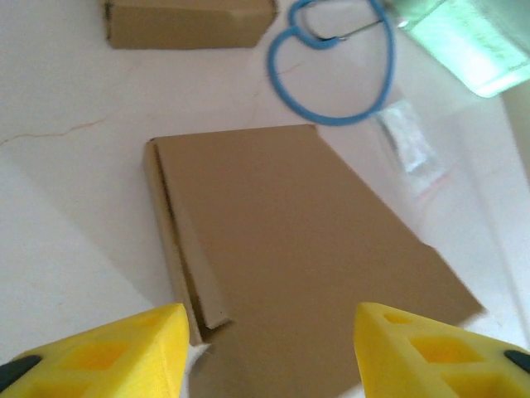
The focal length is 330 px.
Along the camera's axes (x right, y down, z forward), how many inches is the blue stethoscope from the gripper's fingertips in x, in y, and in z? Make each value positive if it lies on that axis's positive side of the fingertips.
(1.2, -9.1, 11.3)
